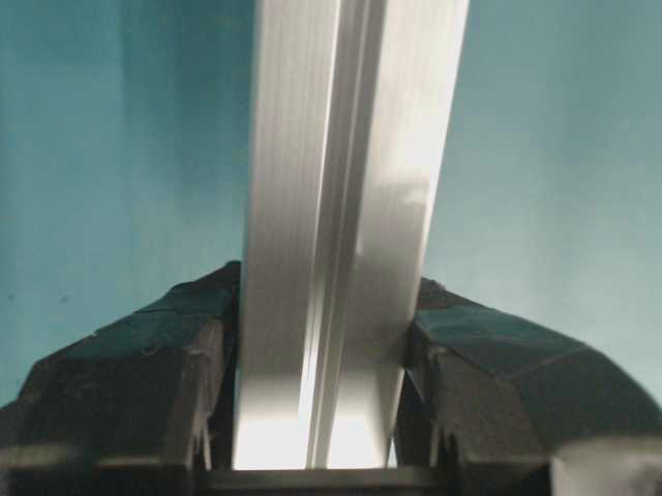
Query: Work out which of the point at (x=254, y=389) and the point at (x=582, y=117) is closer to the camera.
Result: the point at (x=254, y=389)
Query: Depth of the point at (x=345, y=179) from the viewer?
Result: 4.3 inches
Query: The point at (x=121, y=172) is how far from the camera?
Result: 9.0 inches
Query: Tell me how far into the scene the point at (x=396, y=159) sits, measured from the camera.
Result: 4.2 inches
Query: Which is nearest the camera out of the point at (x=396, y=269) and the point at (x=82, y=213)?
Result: the point at (x=396, y=269)
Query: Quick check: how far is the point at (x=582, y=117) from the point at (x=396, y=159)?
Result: 5.6 inches
